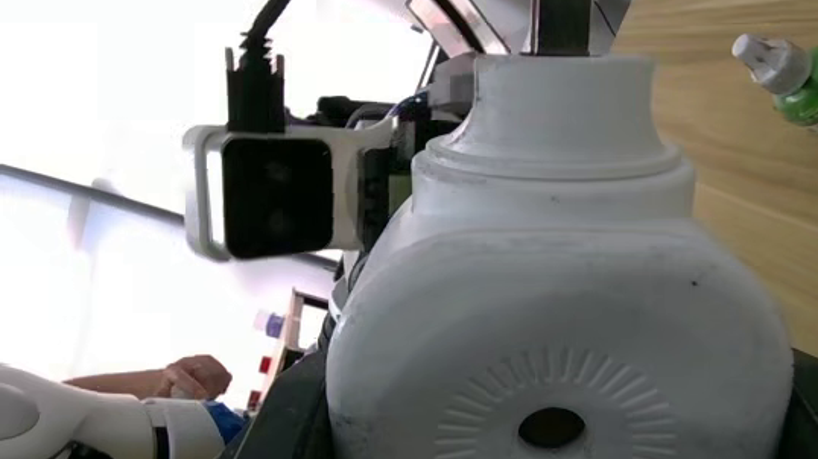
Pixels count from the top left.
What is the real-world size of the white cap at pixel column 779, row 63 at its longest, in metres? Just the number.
0.045

